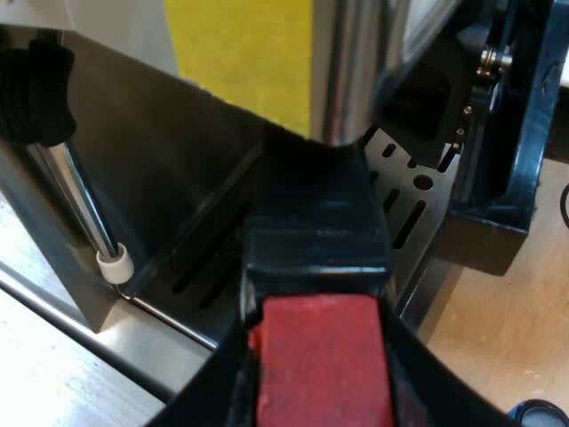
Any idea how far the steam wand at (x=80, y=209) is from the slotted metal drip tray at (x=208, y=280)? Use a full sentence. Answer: In the real scene, the steam wand at (x=80, y=209) and the slotted metal drip tray at (x=208, y=280) are separated by 3.2 inches, point to point.
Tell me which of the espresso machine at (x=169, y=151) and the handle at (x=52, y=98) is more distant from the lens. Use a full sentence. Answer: Of the two, the espresso machine at (x=169, y=151) and the handle at (x=52, y=98), the farther is the espresso machine.
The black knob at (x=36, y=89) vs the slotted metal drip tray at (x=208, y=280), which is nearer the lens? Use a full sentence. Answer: Comparing the black knob at (x=36, y=89) and the slotted metal drip tray at (x=208, y=280), the smaller distance from the camera belongs to the black knob.
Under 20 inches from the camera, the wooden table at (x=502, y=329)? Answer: Yes
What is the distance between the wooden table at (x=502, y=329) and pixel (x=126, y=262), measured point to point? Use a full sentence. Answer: The 3D distance between the wooden table at (x=502, y=329) and pixel (x=126, y=262) comes to 8.5 inches.
